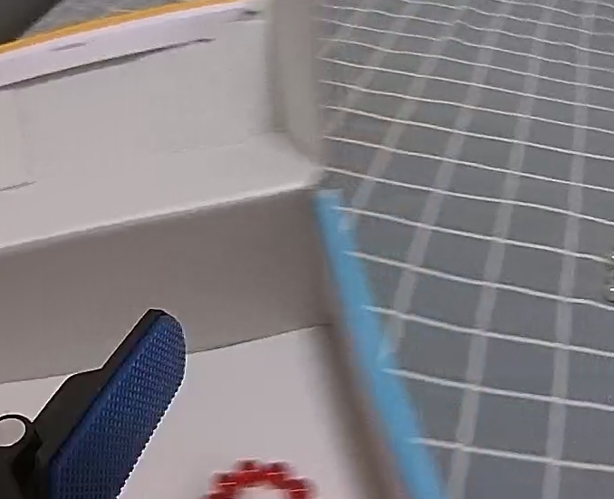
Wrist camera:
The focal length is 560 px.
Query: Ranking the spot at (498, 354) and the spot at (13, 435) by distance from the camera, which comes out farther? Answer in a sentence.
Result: As for the spot at (498, 354) and the spot at (13, 435), the farther away is the spot at (498, 354).
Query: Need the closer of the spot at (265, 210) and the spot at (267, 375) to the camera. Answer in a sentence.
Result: Of the spot at (265, 210) and the spot at (267, 375), the lower depth value goes to the spot at (265, 210).
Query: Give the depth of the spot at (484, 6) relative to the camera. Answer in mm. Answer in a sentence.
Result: Judging by eye, the spot at (484, 6) is 572 millimeters from the camera.
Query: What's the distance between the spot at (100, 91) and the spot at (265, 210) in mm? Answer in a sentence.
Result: As the crow flies, the spot at (100, 91) to the spot at (265, 210) is 262 millimeters.
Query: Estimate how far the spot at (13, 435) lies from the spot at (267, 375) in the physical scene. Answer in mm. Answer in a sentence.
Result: The segment joining the spot at (267, 375) and the spot at (13, 435) has a length of 242 millimeters.
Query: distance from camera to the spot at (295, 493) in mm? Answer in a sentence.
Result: Looking through the camera, the spot at (295, 493) is about 269 millimeters away.
